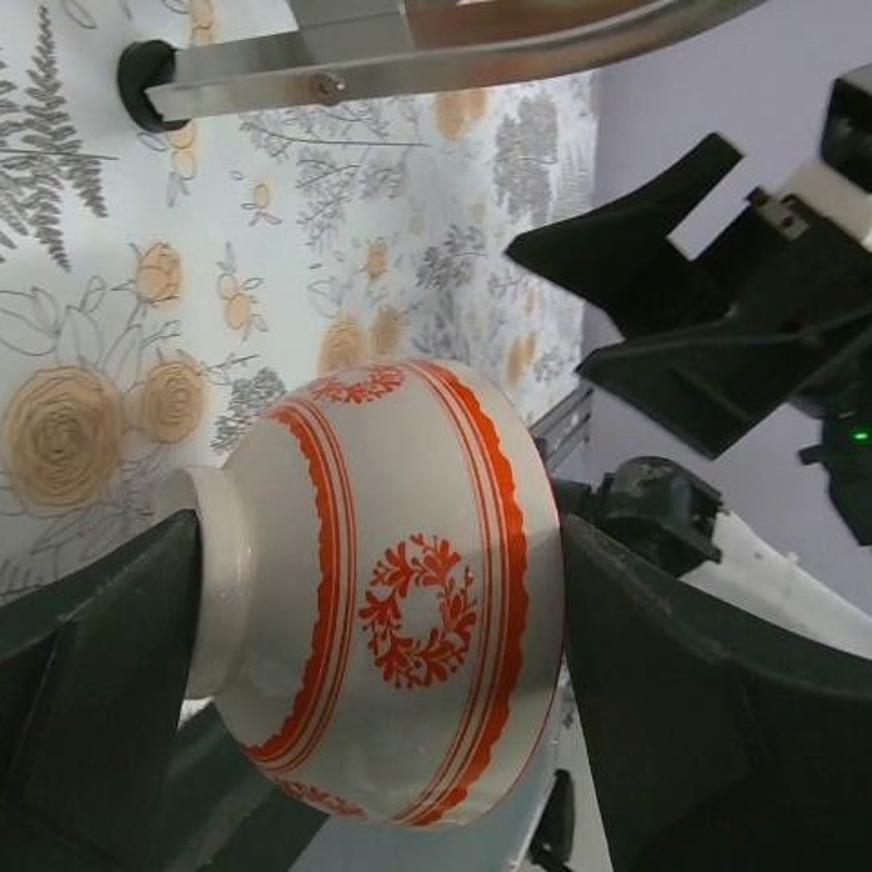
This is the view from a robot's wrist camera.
- Can I get the width of the red-and-white patterned bowl?
a. 69 mm
b. 35 mm
- a
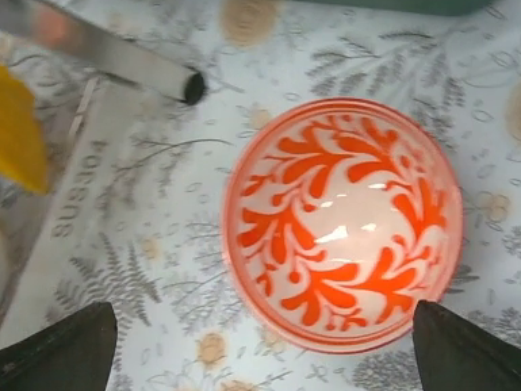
- Can I get the width of the bowl at (344, 209)?
a. 80 mm
b. 227 mm
c. 160 mm
d. 113 mm
- d
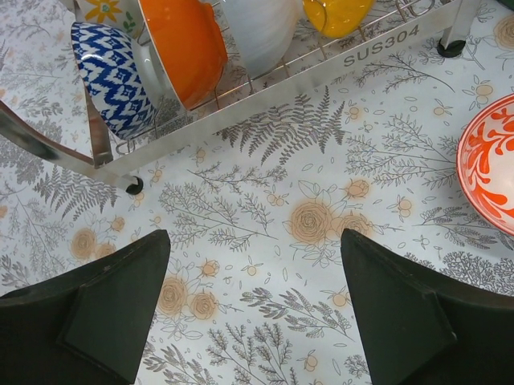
- Can I get the width of the floral bowl at (116, 71)?
a. 283 mm
b. 134 mm
c. 63 mm
d. 598 mm
- c
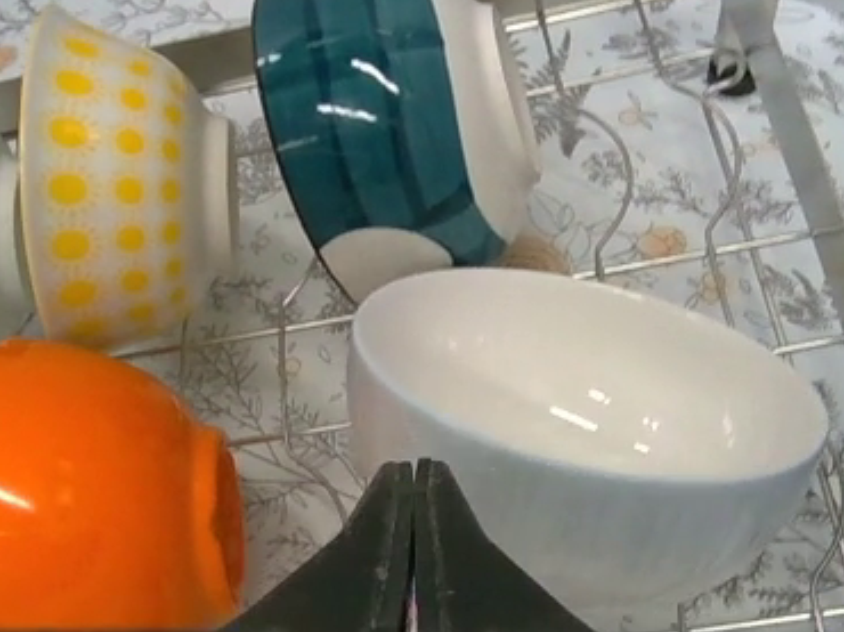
- Can I get the width of the patterned bowl at (131, 204)?
a. 66 mm
b. 47 mm
- a
